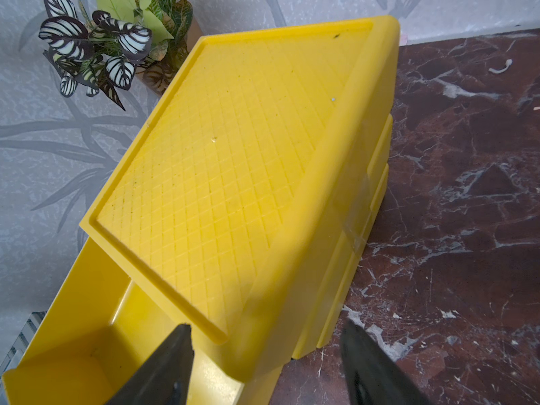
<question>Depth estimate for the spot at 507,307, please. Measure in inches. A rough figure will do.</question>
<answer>9 in</answer>
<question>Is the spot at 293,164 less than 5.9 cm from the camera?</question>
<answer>no</answer>
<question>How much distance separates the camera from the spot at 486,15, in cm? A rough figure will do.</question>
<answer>37 cm</answer>
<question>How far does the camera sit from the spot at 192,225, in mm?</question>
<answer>143 mm</answer>
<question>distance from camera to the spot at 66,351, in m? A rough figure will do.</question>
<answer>0.21 m</answer>
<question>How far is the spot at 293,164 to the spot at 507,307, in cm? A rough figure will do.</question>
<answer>28 cm</answer>
